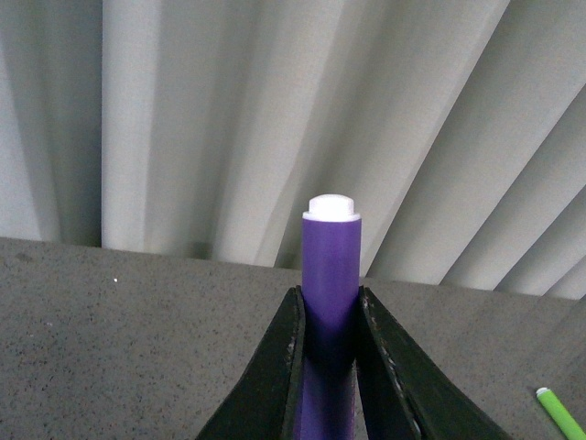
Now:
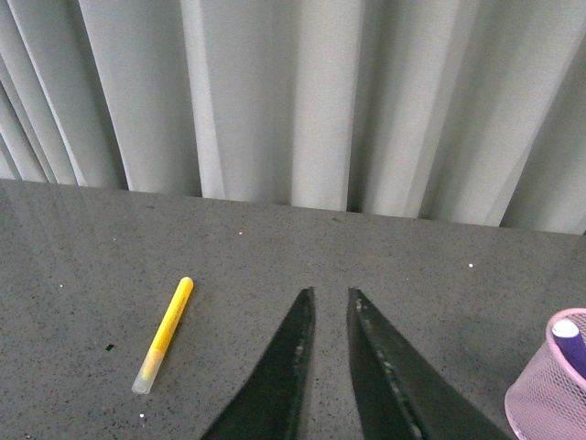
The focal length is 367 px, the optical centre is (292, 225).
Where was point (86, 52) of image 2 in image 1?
out of view
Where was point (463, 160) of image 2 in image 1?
[227, 181]
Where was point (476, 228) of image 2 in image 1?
[240, 271]
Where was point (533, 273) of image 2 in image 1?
hidden
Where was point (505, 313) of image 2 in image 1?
hidden
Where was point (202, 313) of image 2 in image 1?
out of view
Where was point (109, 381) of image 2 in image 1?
out of view
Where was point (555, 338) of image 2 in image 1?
out of view
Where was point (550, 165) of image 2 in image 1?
hidden
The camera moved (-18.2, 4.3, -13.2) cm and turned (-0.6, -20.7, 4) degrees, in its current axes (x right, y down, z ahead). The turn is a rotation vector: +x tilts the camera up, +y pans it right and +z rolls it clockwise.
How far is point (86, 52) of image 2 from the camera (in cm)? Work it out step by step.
Match in image 1: out of view, so can't triangulate
Estimated depth ≈ 49.5 cm
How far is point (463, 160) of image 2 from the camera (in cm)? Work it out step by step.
Match in image 1: (227, 181)
Lens distortion: small
With the camera's turn undone = (227, 181) rotated by (0.6, 20.7, -4) degrees = (358, 177)
Shift in x = 358 - 463 = -105 px
Pixels from centre = 358 - 292 = 66 px
Depth = (focal length * move right - pixels from centre * move ahead) / shift = (367 * (-18.2) - 66 * (-13.2)) / (-105) = (-6679.4 - (-871.2)) / (-105) = -5808.2 / (-105) = 55.3 cm
